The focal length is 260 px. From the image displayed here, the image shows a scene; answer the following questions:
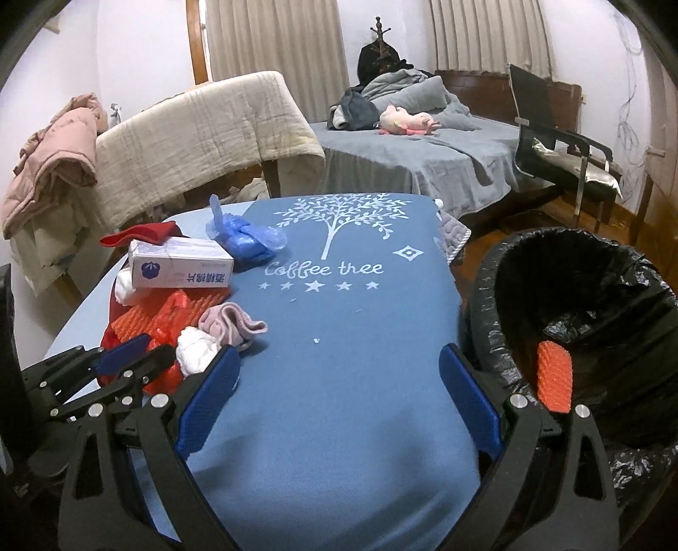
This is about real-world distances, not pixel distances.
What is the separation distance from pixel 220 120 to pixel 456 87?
2822 mm

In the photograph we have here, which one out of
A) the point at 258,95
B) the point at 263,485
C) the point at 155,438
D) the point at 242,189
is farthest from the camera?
the point at 242,189

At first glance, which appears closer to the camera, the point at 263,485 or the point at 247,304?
the point at 263,485

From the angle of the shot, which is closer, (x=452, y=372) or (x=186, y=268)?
(x=452, y=372)

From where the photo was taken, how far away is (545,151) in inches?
34.08

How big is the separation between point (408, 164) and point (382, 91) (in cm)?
112.0

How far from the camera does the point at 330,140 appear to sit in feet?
4.028

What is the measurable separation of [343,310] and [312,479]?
0.145 metres

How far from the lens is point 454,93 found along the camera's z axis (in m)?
2.188

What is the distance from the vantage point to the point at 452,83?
212.0 cm

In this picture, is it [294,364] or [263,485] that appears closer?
[263,485]

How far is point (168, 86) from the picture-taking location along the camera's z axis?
152.6cm

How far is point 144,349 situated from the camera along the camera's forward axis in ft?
0.515

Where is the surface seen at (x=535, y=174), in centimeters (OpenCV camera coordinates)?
(93.9, -49.6, 91.1)

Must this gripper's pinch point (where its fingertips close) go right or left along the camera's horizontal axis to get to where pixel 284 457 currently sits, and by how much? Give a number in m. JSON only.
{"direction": "left", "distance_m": 0.037}

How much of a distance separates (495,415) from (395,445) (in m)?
0.097

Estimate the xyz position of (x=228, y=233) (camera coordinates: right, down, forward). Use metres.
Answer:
(-0.133, -0.053, 0.286)

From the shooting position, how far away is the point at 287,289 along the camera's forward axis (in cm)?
26.3

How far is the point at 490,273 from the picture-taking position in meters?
0.219

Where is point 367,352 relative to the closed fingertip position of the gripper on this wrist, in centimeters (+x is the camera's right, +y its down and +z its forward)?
(1.9, 2.1, 6.5)

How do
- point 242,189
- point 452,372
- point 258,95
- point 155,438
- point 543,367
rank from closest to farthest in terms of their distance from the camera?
point 155,438, point 452,372, point 543,367, point 258,95, point 242,189

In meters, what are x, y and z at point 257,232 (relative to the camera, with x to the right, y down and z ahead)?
(-0.097, -0.052, 0.290)

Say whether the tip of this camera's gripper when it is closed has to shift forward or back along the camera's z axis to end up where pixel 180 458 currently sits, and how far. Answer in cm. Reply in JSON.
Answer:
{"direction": "back", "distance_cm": 8.4}

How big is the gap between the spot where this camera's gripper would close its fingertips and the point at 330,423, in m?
0.065

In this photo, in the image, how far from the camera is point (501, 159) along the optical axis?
956 millimetres

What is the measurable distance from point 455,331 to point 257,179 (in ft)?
7.836

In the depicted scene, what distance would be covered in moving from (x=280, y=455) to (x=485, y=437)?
0.426ft
